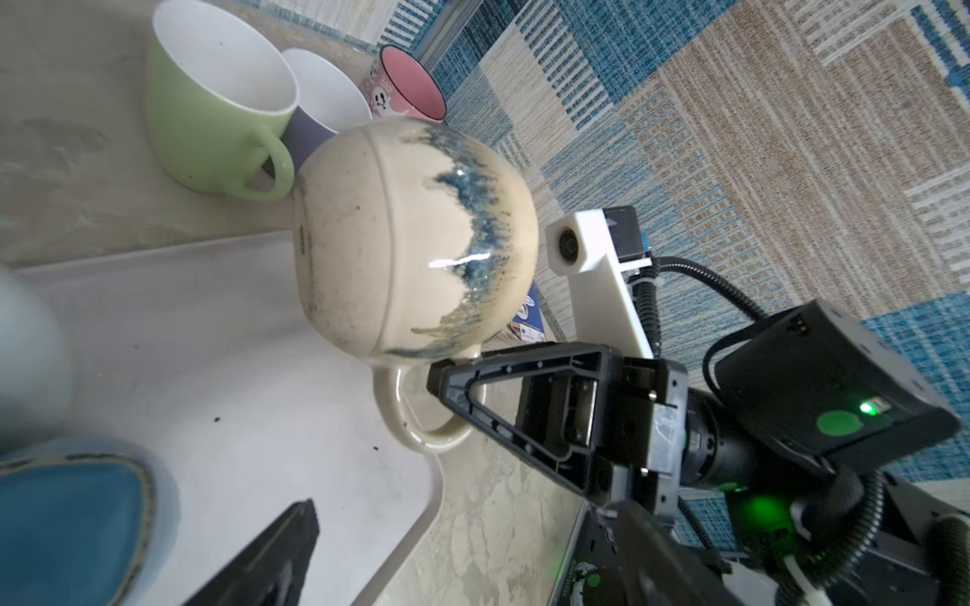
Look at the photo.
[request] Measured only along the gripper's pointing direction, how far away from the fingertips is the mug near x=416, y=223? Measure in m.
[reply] 0.04
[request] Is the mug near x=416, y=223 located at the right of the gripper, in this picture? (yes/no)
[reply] no
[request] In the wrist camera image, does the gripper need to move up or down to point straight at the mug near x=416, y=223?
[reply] up
